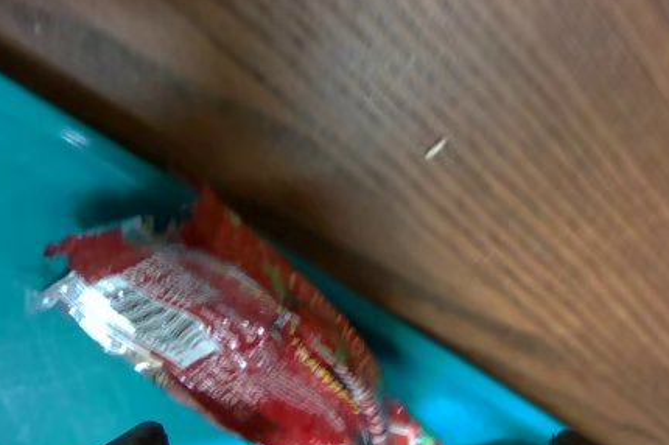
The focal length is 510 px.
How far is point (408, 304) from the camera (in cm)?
14.8
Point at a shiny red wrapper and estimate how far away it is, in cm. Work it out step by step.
Pixel: (251, 378)
Edge pixels: (216, 422), (314, 288)
Apparent size = sqrt((314 - 216)**2 + (422 - 288)**2) = 166 px
Actual size ~ 3.7 cm
Depth = focal length * actual size / apparent size = 510 * 3.7 / 166 = 11.4 cm
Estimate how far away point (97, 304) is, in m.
0.101
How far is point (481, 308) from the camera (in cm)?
15.5
